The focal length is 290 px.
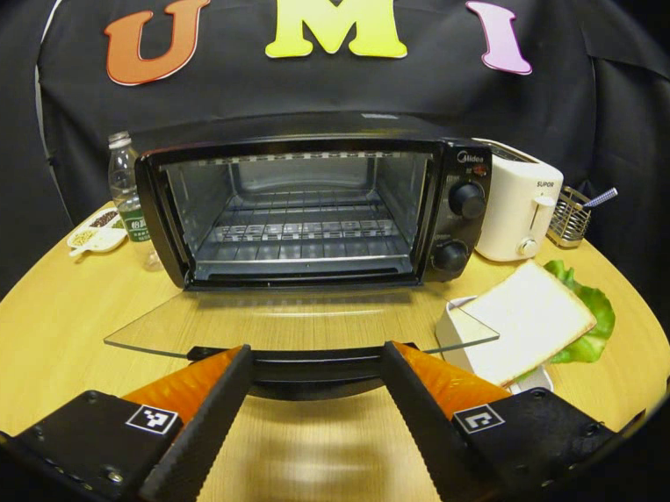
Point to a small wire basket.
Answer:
(571, 215)

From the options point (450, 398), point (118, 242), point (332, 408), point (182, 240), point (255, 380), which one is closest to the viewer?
point (450, 398)

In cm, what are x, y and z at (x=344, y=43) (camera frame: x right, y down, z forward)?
(3.0, -52.6, 46.4)

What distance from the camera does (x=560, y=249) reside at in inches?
15.16

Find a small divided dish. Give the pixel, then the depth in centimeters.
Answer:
(97, 233), 37.8 centimeters

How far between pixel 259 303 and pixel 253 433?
16.7cm

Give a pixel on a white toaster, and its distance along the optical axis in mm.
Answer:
(517,210), 292 mm

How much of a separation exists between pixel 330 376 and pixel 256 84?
25.24 inches

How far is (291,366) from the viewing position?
14.2 cm

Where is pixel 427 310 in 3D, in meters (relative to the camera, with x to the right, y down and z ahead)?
(0.104, 0.076, 0.298)

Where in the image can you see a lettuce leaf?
(601, 311)

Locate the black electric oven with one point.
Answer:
(307, 204)

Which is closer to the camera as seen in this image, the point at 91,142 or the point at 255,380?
the point at 255,380

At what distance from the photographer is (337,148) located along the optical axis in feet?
0.666

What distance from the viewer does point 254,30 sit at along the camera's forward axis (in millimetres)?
420

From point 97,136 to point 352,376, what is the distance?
841 millimetres

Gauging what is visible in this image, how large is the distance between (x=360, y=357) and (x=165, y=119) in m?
0.700

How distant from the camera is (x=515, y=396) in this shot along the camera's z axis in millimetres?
73

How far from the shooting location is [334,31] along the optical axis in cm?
44.3

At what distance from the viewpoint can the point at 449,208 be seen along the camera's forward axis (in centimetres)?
23.9

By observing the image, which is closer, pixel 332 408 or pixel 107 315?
pixel 332 408

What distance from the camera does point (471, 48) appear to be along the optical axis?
454 millimetres

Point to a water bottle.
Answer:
[125, 179]
